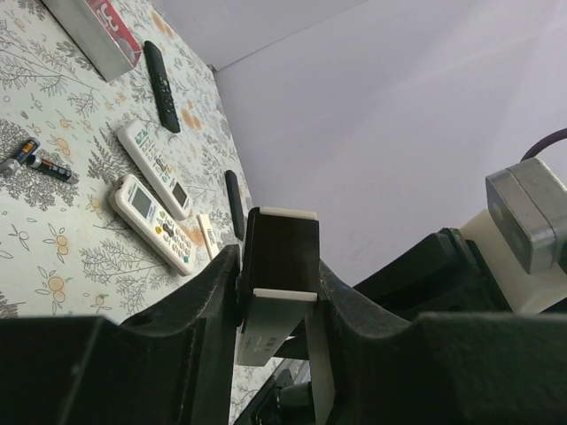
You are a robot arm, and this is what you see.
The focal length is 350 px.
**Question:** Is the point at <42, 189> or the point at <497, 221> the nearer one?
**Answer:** The point at <497, 221> is in front.

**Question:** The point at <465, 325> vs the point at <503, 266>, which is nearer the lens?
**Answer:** That would be the point at <465, 325>.

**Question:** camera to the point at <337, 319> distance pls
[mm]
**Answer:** The point at <337, 319> sits about 77 millimetres away.

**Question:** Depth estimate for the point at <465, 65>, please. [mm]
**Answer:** Around 784 millimetres.

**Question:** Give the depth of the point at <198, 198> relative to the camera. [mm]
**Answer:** Roughly 551 millimetres from the viewpoint.

